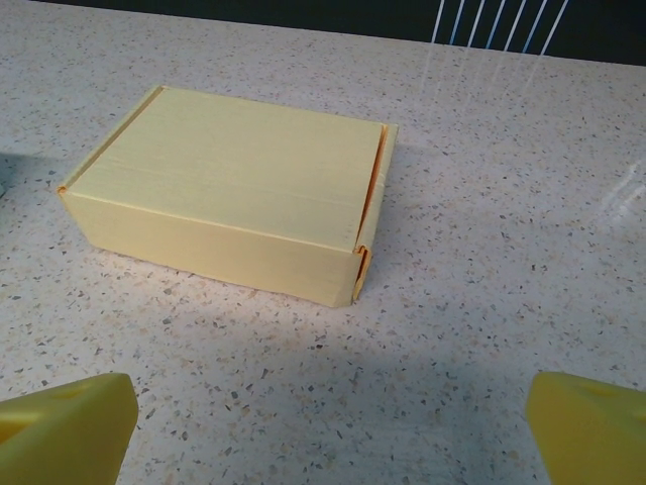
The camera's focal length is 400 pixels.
Prompt: Measure the width of the box from the image. Use millimetres.
Response: Just about 150 millimetres.

Prompt: How far is the box from where the picture was taken (millimetres)?
Response: Looks like 190 millimetres.

